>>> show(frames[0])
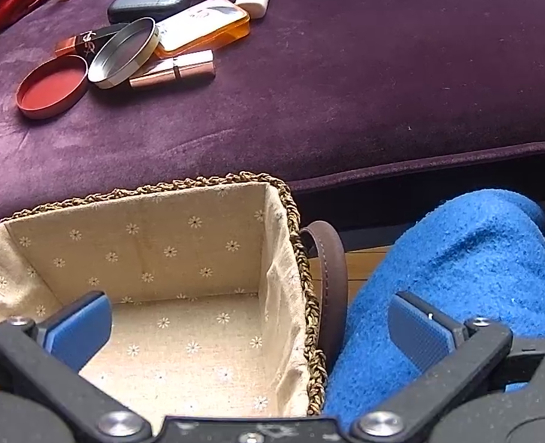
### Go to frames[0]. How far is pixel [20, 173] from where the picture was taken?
The estimated depth of pixel [20, 173] from the camera is 32.2 cm.

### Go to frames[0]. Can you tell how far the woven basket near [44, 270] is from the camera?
The distance from the camera to the woven basket near [44, 270] is 32.4 cm.

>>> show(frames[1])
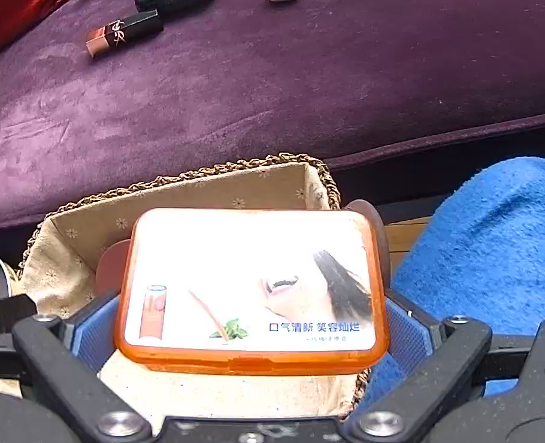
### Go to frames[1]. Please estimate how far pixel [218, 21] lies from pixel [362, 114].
The actual distance between pixel [218, 21] and pixel [362, 114] is close to 18.2 cm.

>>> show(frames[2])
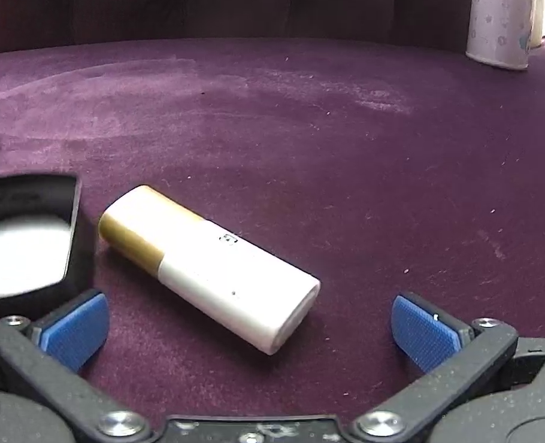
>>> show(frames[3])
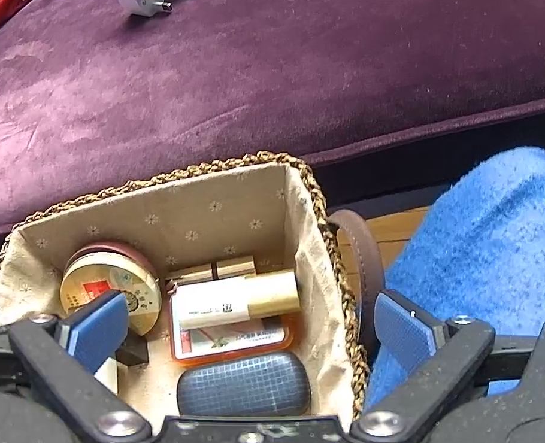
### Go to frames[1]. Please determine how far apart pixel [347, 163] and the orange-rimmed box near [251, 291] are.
Going straight from pixel [347, 163] to the orange-rimmed box near [251, 291] covers 20.9 cm.

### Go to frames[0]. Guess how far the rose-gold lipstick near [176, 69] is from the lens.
The rose-gold lipstick near [176, 69] appears at a camera distance of 33.9 cm.

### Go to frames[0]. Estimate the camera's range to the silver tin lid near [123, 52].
The distance between the lens and the silver tin lid near [123, 52] is 35.7 cm.

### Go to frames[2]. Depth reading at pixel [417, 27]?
Looking through the camera, pixel [417, 27] is about 38.5 cm away.

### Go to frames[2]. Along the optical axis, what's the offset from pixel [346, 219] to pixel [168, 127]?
Compared with pixel [346, 219], pixel [168, 127] is farther from the lens by 4.2 cm.

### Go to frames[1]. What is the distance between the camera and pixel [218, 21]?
The z-distance from the camera to pixel [218, 21] is 39.8 cm.

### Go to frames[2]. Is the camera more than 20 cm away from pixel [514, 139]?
Yes.

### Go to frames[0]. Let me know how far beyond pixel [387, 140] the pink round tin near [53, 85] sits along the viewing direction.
The difference in camera distance, the pink round tin near [53, 85] minus pixel [387, 140], is 6.2 cm.

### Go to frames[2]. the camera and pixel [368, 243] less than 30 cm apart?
Yes.

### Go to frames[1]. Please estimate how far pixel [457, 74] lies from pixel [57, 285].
As the crow flies, pixel [457, 74] to pixel [57, 285] is 35.0 cm.

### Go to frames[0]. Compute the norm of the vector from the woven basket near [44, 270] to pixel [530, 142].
The 3D distance between the woven basket near [44, 270] and pixel [530, 142] comes to 39.4 cm.

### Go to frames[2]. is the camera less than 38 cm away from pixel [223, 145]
Yes.

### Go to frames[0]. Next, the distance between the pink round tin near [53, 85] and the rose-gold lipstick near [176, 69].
From the pink round tin near [53, 85] to the rose-gold lipstick near [176, 69] it is 13.1 cm.

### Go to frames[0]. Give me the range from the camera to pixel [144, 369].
Pixel [144, 369] sits 30.8 cm from the camera.

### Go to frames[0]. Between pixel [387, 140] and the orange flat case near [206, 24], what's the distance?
The Euclidean distance from pixel [387, 140] to the orange flat case near [206, 24] measures 18.6 cm.

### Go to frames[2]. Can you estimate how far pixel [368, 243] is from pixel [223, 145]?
Measured in 3D, the distance from pixel [223, 145] to pixel [368, 243] is 9.2 cm.

